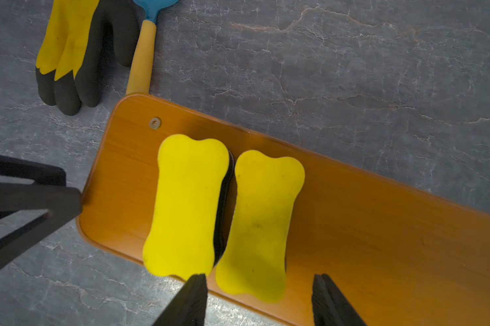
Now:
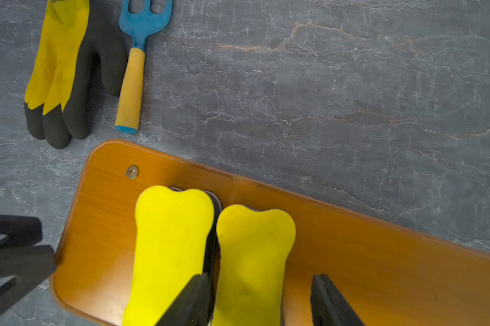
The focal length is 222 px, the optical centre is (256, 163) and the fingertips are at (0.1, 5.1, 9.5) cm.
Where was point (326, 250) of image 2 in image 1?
[329, 199]
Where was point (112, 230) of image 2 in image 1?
[135, 174]
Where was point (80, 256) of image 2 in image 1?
[106, 198]
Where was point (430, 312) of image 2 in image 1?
[418, 255]
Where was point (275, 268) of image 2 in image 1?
[284, 206]
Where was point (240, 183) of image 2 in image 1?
[254, 137]
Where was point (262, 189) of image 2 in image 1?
[274, 143]
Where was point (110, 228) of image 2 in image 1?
[133, 173]
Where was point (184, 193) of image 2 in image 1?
[203, 141]
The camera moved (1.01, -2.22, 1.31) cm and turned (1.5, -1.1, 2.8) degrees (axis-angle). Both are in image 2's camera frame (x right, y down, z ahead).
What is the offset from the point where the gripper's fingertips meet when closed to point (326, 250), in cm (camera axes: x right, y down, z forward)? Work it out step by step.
In image 1: (329, 199)
Lens distortion: small
Without the rotation = (329, 199) rotated by (-1.5, 1.1, -2.8) degrees = (336, 201)
Parallax in y = 201 - 250 = -49 px
Pixels from centre = 201 - 163 = 38 px
Depth = (focal length · move down - pixels from centre · move ahead) / parallax = (222 · (-2.22) - 38 · 1.31) / (-49) = (-492.84 - 49.78) / (-49) = -542.62 / (-49) = 11.1 cm
Right of the camera ≈ 3.5 cm
Down from the camera ≈ 4.1 cm
Offset = (right, down, depth) - fingertips = (3.5, 4.1, 11.1) - (0.1, 5.1, 9.5) = (3.4, -1.0, 1.6) cm
Between the fingers? no
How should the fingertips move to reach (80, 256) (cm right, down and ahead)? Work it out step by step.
In image 1: (106, 198)
Lens distortion: small
Without the rotation = (106, 198) rotated by (-1.5, 1.1, -2.8) degrees = (113, 211)
Parallax in y = 211 - 256 = -45 px
Pixels from centre = 211 - 163 = 48 px
Depth = (focal length · move down - pixels from centre · move ahead) / parallax = (222 · (-2.22) - 48 · 1.31) / (-45) = (-492.84 - 62.88) / (-45) = -555.72 / (-45) = 12.3 cm
Right of the camera ≈ -9.8 cm
Down from the camera ≈ 4.9 cm
Offset = (right, down, depth) - fingertips = (-9.8, 4.9, 12.3) - (0.1, 5.1, 9.5) = (-9.9, -0.2, 2.8) cm
Between the fingers? no
